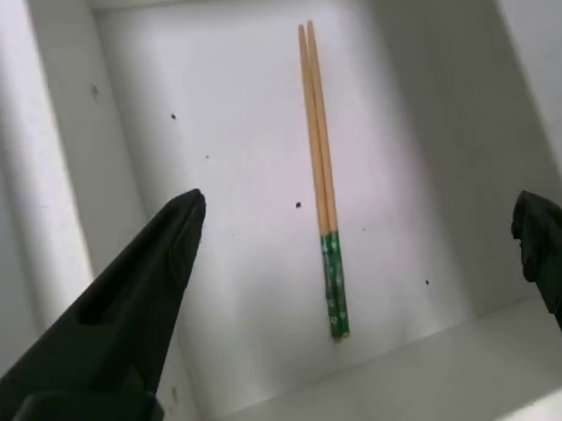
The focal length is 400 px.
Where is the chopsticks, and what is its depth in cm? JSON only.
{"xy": [326, 188], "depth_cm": 30.1}
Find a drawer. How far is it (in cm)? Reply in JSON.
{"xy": [14, 176], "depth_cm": 12.5}
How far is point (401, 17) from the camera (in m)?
0.336
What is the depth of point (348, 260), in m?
0.296
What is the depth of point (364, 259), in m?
0.299
